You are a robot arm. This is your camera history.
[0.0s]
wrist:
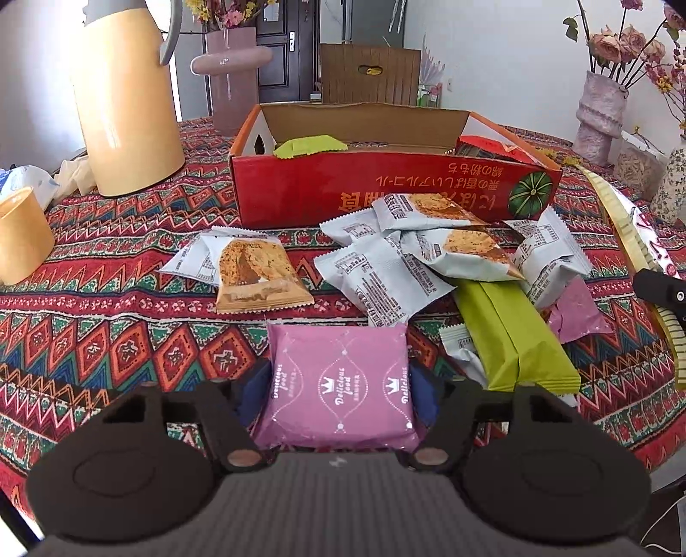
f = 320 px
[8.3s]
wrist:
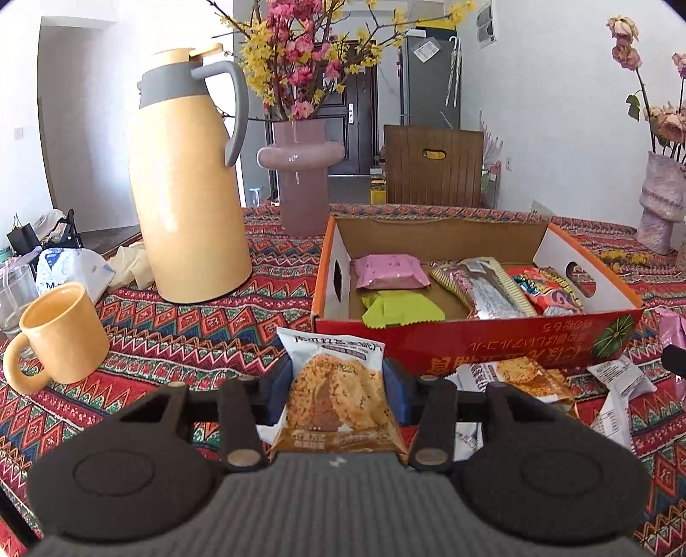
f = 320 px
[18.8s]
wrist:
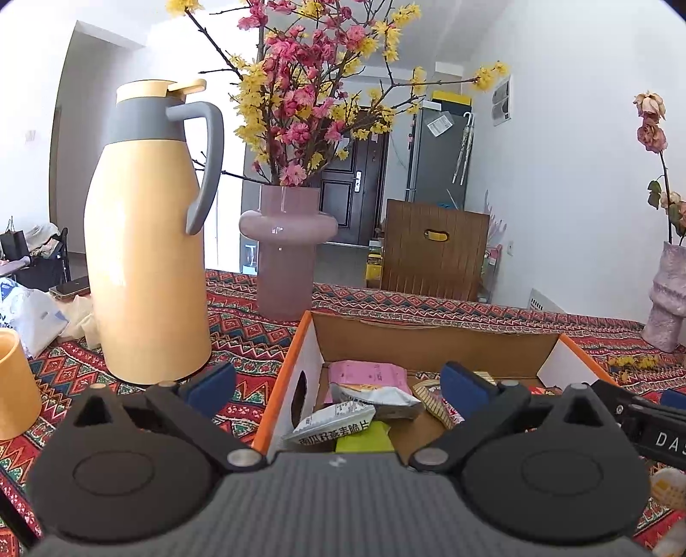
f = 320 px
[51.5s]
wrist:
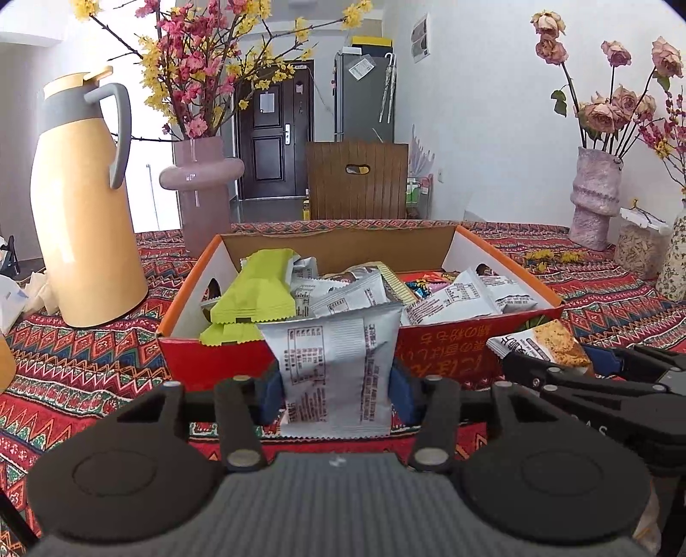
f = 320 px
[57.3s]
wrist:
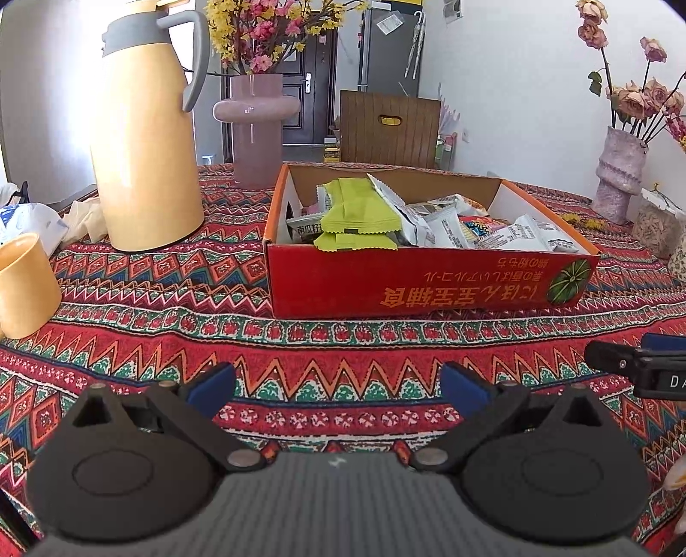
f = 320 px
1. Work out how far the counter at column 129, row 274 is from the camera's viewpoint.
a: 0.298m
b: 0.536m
a
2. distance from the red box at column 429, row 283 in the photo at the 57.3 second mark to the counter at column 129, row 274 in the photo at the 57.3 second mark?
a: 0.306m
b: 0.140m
a
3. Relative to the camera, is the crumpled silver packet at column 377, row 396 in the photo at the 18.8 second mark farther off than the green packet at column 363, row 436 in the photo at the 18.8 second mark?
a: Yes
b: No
a
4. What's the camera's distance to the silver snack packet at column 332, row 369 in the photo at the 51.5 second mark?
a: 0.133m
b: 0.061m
a
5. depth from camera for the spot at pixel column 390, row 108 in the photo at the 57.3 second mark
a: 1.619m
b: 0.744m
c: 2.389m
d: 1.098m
d
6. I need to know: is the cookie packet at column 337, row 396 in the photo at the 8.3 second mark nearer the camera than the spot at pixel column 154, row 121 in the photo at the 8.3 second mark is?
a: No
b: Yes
b
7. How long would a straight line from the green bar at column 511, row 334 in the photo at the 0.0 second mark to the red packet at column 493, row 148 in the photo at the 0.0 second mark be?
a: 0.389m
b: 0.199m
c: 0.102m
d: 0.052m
b
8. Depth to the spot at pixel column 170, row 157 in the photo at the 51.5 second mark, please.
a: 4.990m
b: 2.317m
b
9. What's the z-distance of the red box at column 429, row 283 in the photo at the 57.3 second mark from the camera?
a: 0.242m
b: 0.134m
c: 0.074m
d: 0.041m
a
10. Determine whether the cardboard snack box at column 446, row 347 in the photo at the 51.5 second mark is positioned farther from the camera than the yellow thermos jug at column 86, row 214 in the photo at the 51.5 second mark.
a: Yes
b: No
b
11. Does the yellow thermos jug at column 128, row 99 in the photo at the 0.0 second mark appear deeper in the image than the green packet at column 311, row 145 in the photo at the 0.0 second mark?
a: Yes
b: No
a
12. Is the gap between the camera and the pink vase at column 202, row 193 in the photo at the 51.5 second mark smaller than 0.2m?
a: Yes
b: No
b
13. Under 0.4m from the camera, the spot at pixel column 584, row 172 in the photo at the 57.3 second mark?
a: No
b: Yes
a
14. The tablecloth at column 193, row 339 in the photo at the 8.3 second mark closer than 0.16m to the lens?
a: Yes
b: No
b
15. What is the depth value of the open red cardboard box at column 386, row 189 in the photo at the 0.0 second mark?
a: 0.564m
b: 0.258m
b
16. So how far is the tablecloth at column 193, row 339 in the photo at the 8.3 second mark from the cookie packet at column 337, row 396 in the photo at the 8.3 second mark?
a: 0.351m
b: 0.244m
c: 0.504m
b
